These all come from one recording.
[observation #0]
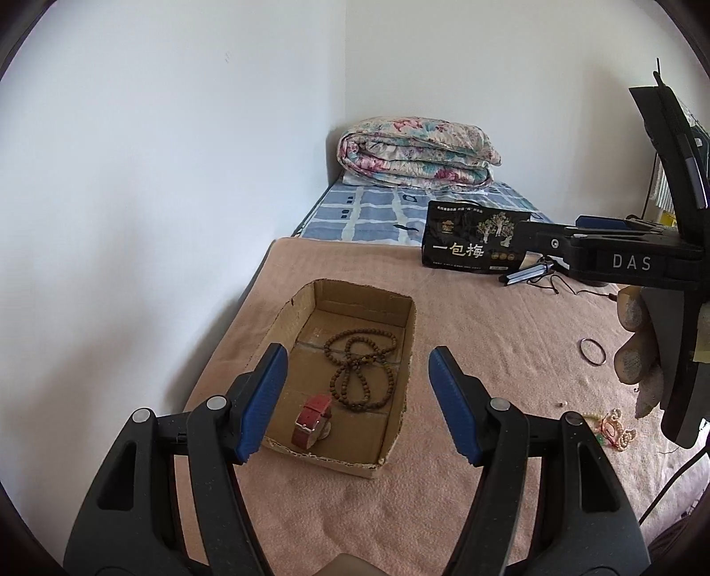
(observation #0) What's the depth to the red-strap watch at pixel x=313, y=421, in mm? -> 237 millimeters
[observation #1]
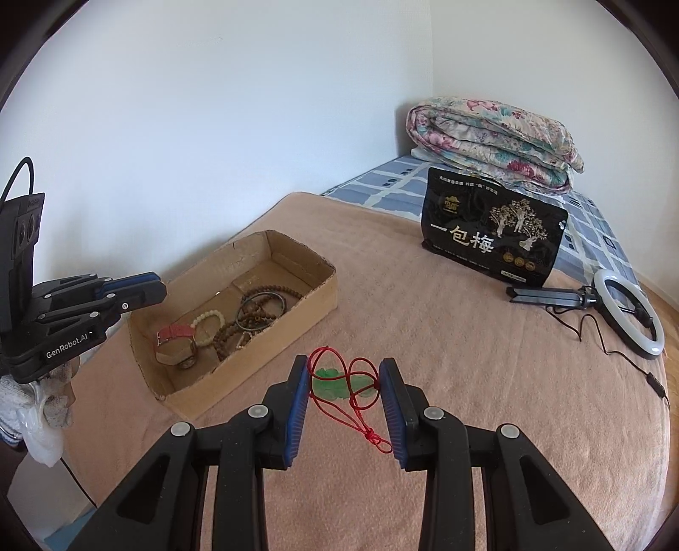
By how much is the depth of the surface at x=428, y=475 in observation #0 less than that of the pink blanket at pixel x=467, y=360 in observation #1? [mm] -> 45 millimeters
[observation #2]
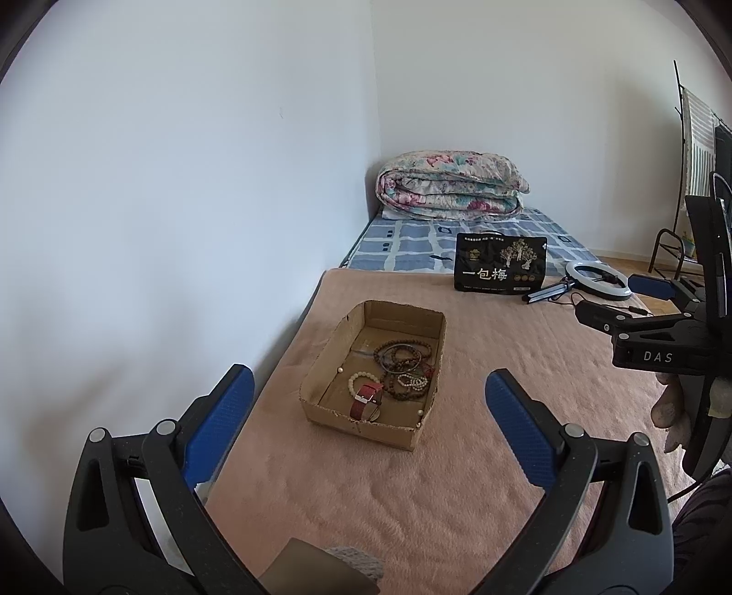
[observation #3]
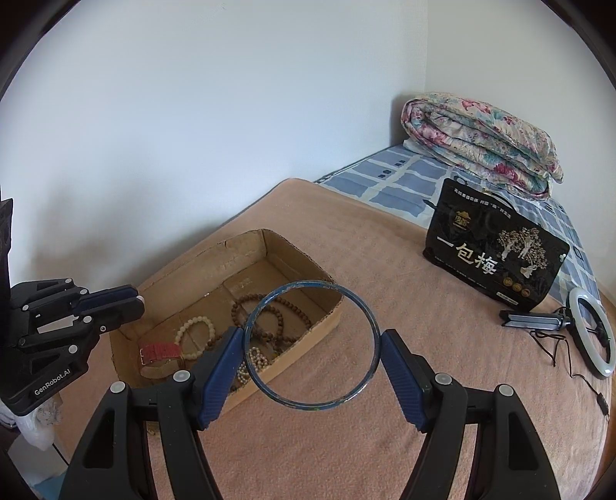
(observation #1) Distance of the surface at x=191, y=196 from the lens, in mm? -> 402 millimeters
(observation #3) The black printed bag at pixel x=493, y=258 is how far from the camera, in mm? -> 282 millimeters
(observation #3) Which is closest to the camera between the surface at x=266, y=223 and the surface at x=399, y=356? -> the surface at x=399, y=356
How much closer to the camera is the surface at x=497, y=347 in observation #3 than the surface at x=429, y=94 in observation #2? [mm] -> 1116 millimeters
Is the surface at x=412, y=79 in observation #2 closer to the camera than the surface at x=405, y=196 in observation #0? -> no
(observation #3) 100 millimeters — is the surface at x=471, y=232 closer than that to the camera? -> no
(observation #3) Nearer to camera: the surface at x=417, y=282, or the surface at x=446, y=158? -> the surface at x=417, y=282
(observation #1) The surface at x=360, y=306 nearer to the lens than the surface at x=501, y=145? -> yes
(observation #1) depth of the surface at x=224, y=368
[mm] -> 231 millimeters
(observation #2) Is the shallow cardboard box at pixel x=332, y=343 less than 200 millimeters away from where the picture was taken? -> no
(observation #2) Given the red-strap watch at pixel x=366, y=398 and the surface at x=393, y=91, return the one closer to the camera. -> the red-strap watch at pixel x=366, y=398
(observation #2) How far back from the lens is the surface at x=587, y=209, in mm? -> 1463 millimeters
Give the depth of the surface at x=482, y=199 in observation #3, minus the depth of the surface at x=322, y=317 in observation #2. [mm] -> -353 millimeters
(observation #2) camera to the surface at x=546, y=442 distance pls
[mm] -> 65 millimeters
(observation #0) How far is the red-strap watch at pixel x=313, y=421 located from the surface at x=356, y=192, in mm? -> 1004 millimeters
